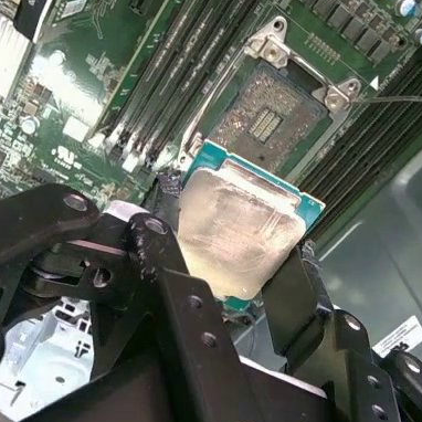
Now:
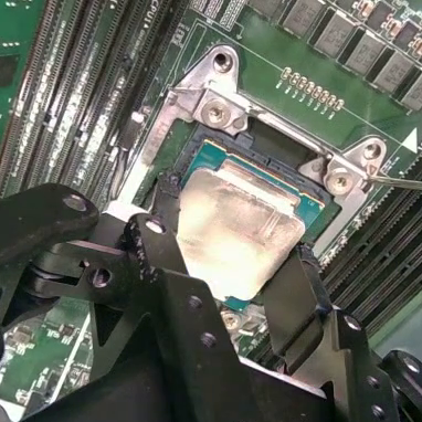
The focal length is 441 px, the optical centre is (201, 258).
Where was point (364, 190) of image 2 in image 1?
[346, 109]
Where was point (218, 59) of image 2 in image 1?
[276, 24]
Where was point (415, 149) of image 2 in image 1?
[377, 88]
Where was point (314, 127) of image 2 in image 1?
[322, 68]
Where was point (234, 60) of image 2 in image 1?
[284, 25]
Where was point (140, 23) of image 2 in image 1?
[238, 0]
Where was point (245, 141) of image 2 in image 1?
[284, 73]
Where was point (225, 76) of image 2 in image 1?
[279, 34]
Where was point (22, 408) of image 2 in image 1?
hidden
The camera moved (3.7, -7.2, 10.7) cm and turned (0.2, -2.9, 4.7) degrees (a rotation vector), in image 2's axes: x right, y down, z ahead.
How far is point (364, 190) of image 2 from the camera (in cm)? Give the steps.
Match in image 1: (346, 109)
Lens distortion: small
With the camera's turn undone = (346, 109) rotated by (-0.2, 2.9, -4.7) degrees = (358, 96)
Parallax in y = 96 - 190 = -94 px
Pixels from centre = 96 - 258 = -162 px
Depth = (focal length * move down - pixels from centre * move ahead) / parallax = (441 * (-7.2) - (-162) * 10.7) / (-94) = (-3175.2 - (-1733.4)) / (-94) = -1441.8 / (-94) = 15.3 cm
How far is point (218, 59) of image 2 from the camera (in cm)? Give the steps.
Match in image 1: (276, 24)
Lens distortion: small
With the camera's turn undone = (276, 24) rotated by (-0.2, 2.9, -4.7) degrees = (279, 18)
Parallax in x = 279 - 218 = 61 px
Pixels from centre = 279 - 201 = 78 px
Depth = (focal length * move right - pixels from centre * move ahead) / parallax = (441 * 3.7 - 78 * 10.7) / 61 = (1631.7 - 834.6) / 61 = 797.1 / 61 = 13.1 cm
